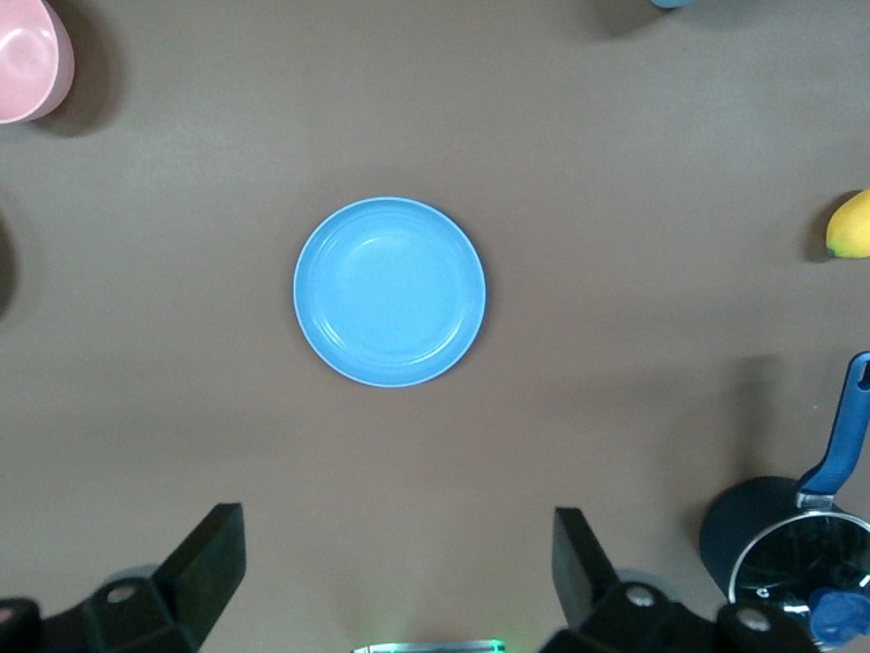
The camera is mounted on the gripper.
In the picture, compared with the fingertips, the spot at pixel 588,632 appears lower.
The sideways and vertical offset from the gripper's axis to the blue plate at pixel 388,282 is 1.5 inches left and 2.5 inches up.
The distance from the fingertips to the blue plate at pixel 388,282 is 16.0 inches.
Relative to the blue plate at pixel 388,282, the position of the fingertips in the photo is lower.
